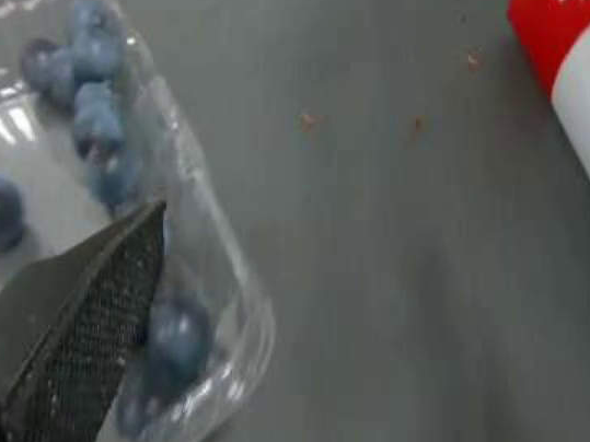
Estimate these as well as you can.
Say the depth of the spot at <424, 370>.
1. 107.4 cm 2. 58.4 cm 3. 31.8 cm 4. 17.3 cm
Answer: 4.
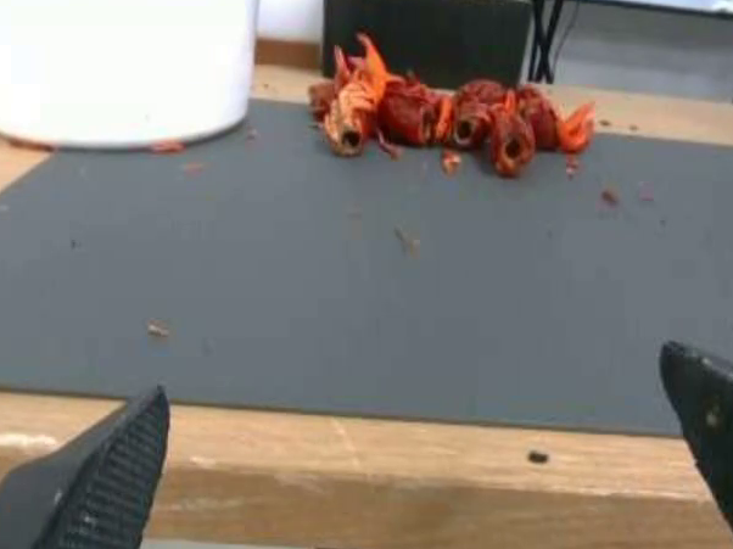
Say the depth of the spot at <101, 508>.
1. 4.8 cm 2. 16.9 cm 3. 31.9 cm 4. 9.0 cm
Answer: 4.
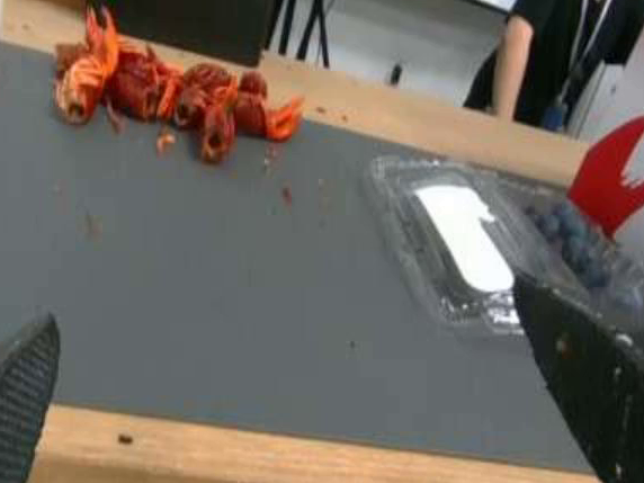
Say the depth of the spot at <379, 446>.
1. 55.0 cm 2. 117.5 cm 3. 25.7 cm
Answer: 3.
